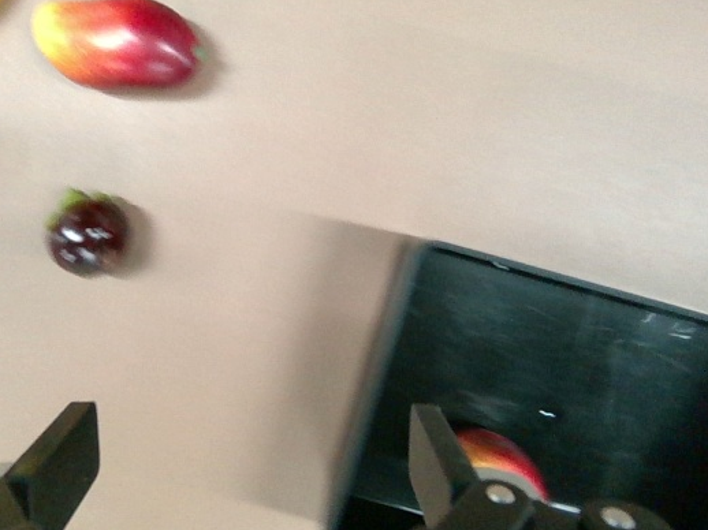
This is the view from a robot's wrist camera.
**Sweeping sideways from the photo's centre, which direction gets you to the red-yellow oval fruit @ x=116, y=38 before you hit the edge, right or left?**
left

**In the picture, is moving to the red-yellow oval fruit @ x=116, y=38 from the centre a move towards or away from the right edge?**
away from

